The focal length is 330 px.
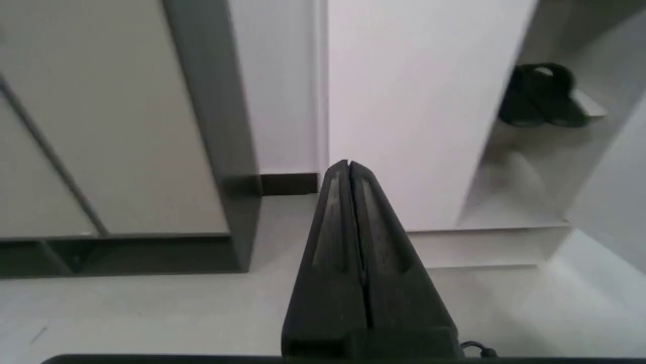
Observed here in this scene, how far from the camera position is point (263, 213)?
0.765m

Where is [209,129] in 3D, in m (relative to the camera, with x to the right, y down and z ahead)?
(-0.159, -0.079, 0.465)

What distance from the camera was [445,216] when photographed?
0.551 metres

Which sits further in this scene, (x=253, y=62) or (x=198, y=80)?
(x=253, y=62)

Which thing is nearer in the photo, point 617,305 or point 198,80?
point 198,80

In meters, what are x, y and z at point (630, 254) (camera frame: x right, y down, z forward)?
(0.445, 0.099, 0.467)

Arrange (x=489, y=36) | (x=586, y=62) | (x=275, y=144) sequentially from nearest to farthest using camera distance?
(x=489, y=36) → (x=586, y=62) → (x=275, y=144)

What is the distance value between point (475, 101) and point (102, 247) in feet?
2.402

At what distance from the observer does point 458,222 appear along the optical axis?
571 millimetres

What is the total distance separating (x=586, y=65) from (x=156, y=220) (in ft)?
2.432

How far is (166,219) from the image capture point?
548mm

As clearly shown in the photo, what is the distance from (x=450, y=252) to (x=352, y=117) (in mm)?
388

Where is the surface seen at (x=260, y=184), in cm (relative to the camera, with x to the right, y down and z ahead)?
(-14.8, -0.2, 80.0)

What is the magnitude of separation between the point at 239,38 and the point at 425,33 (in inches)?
14.51

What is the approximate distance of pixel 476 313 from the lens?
23.08 inches

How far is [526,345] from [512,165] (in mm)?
332

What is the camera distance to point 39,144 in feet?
1.490

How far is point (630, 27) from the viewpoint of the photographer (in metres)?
0.443

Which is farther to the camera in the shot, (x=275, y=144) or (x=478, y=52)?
(x=275, y=144)

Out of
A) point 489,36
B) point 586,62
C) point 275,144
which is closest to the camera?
point 489,36

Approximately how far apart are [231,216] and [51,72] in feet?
1.008

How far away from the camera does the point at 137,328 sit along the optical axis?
1.885 ft

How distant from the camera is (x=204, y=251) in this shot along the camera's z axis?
641 mm
